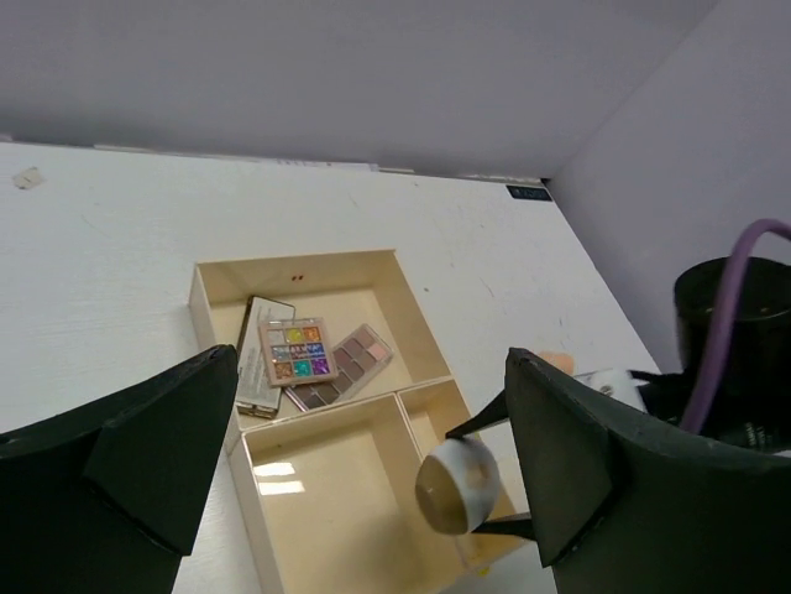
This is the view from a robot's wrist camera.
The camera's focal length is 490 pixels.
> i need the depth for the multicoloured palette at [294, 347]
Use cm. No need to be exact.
50
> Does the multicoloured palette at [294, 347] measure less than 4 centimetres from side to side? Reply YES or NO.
NO
